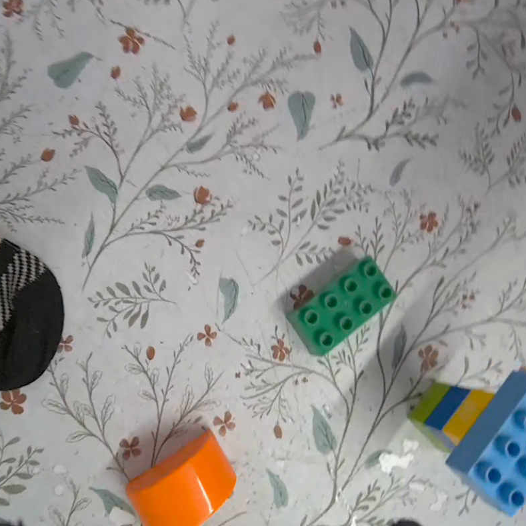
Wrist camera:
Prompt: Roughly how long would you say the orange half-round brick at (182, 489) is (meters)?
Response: 0.059 m

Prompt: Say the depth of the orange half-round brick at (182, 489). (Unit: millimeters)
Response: 258 mm

